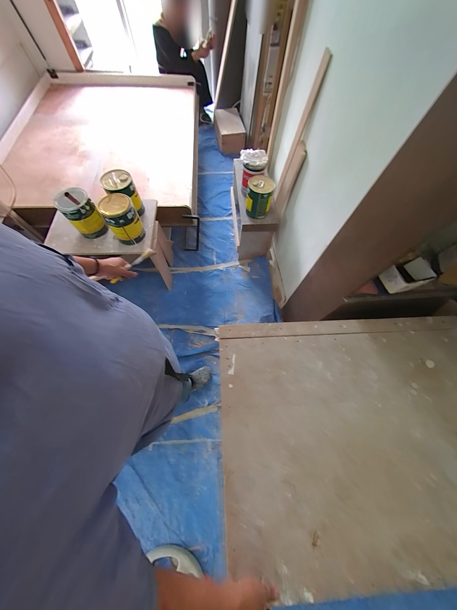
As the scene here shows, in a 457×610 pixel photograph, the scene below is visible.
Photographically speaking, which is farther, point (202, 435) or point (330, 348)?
point (202, 435)

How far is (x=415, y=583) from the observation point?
1.447ft

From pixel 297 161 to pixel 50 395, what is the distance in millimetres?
1399

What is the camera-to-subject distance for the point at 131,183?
105.6 cm

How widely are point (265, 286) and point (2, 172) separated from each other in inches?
68.62

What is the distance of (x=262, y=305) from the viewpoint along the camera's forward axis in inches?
60.66

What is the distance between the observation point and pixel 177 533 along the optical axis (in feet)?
3.46

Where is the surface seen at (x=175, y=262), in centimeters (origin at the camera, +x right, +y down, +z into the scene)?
(-45.7, -36.8, 172.3)

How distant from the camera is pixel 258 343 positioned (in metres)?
0.71

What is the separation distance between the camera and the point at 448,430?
59.0 centimetres

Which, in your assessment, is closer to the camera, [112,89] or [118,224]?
[118,224]

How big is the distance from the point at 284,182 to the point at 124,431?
147.9cm

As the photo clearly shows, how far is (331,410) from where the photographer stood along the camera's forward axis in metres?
0.60

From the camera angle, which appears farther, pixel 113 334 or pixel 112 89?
pixel 112 89

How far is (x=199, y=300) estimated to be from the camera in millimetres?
1584

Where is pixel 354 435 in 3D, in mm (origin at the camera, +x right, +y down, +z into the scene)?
(367, 379, 572)

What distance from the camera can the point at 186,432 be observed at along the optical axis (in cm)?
124.0

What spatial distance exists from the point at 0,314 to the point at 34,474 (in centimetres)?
12.6

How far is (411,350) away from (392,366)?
0.11 meters

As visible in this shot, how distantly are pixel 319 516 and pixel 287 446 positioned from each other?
0.16 metres

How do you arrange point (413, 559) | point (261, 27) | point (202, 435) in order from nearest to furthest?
1. point (413, 559)
2. point (202, 435)
3. point (261, 27)

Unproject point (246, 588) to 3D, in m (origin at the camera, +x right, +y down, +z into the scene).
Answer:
(0.035, 0.549, 0.380)

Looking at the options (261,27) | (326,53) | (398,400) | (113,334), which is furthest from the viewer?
(261,27)
